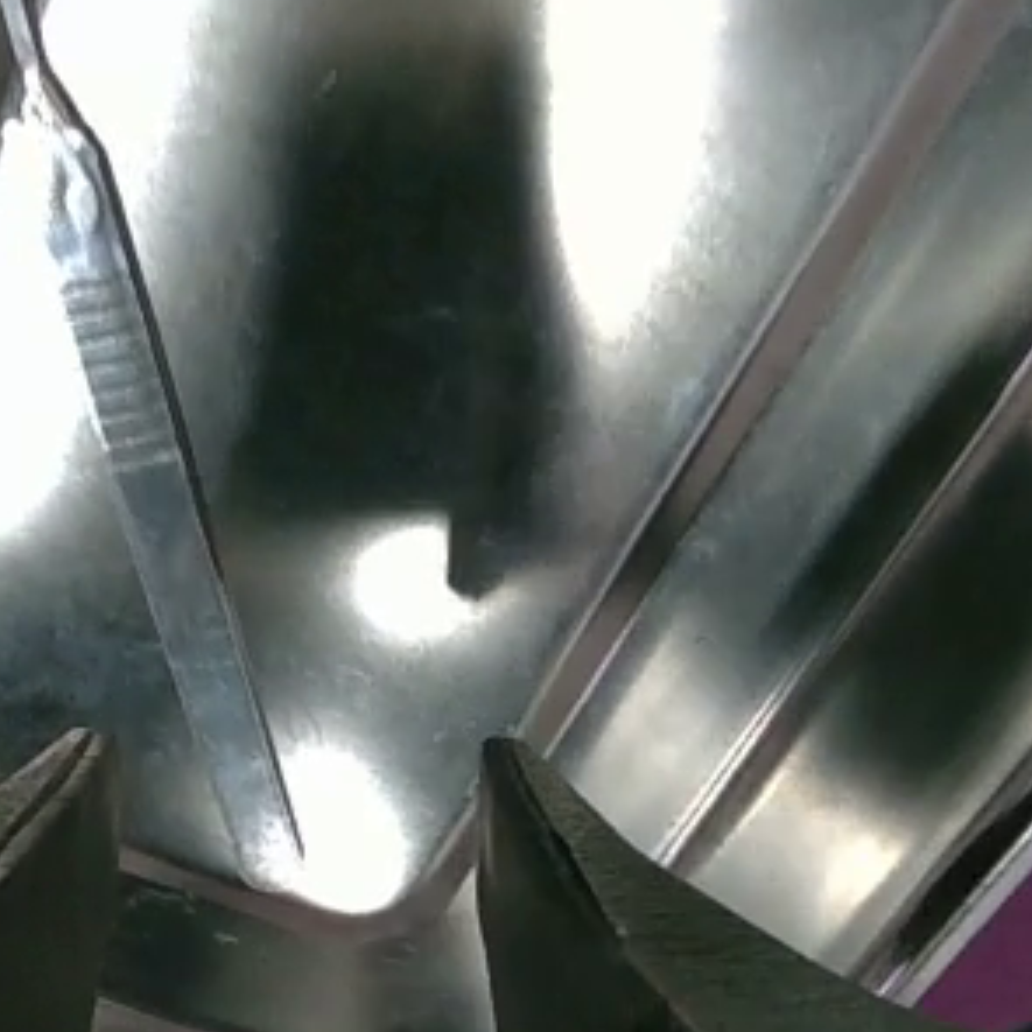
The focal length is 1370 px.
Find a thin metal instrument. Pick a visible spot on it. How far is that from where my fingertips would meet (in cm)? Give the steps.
Where the fingertips would meet: pixel (294, 773), depth ≈ 14.9 cm
Thin metal instrument: pixel (89, 236), depth ≈ 15.0 cm
Forward = object depth - fingertip depth = 15.0 - 14.9 = 0.1 cm
Right of the fingertips ≈ -2.3 cm
Down from the fingertips ≈ -5.9 cm
Straight-line distance = √(forward² + right² + down²) = √(0.1² + (-2.3)² + (-5.9)²) = 6.3 cm
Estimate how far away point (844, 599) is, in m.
0.17
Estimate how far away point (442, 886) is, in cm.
19.3
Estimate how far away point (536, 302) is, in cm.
15.3
